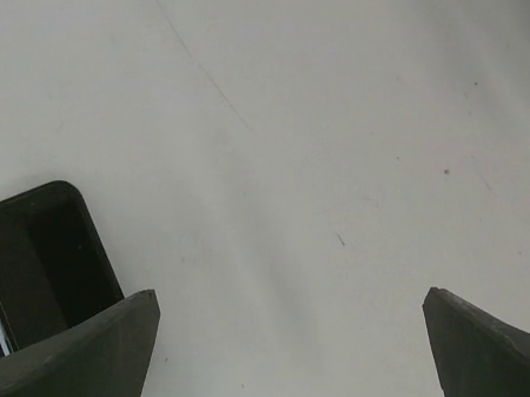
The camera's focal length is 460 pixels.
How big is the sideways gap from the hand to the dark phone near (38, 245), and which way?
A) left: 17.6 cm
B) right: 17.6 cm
A
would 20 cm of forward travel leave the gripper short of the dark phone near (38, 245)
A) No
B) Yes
A
